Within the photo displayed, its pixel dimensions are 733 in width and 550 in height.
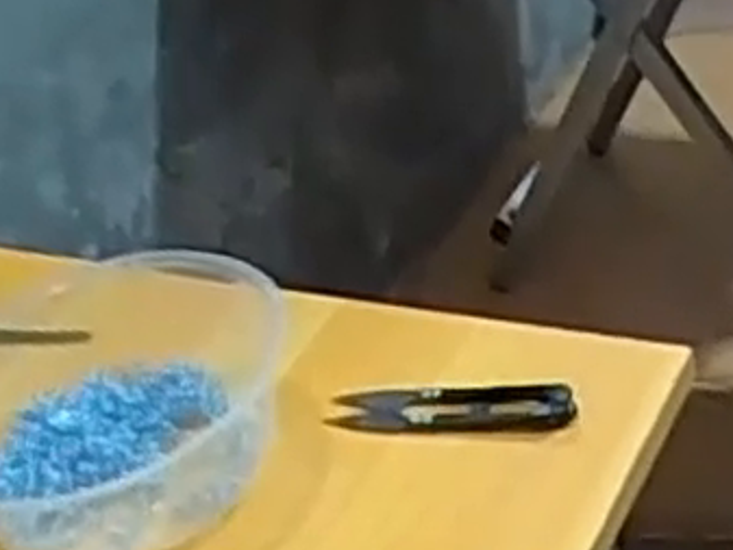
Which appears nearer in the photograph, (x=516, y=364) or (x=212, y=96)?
(x=516, y=364)

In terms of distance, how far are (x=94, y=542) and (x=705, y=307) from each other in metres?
1.044

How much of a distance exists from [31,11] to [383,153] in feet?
1.409

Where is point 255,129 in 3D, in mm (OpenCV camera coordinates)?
(-94, -127, 1330)

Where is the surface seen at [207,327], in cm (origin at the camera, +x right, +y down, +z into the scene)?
(-6.6, 2.2, 67.3)

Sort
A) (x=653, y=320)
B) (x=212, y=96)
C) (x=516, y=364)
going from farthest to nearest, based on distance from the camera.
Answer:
(x=653, y=320) > (x=212, y=96) > (x=516, y=364)

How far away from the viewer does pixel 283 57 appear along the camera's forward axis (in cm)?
142.9

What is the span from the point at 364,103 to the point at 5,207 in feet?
1.464

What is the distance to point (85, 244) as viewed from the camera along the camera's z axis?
1.182 meters

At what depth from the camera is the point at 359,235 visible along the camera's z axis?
1392mm

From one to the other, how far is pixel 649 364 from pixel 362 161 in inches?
32.93

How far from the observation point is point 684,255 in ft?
5.040

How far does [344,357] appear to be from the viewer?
2.118 ft

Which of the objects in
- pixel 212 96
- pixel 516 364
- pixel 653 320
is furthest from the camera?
pixel 653 320

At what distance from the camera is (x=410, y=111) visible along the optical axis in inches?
62.53

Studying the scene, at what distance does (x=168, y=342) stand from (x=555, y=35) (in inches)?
43.89

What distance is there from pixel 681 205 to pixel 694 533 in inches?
23.12

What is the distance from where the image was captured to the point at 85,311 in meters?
0.706

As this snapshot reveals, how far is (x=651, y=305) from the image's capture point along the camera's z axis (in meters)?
1.525

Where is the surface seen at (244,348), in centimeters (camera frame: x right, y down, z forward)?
(-5.0, 3.1, 66.0)

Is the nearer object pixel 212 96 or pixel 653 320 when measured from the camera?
pixel 212 96

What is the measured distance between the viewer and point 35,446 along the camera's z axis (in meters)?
0.634
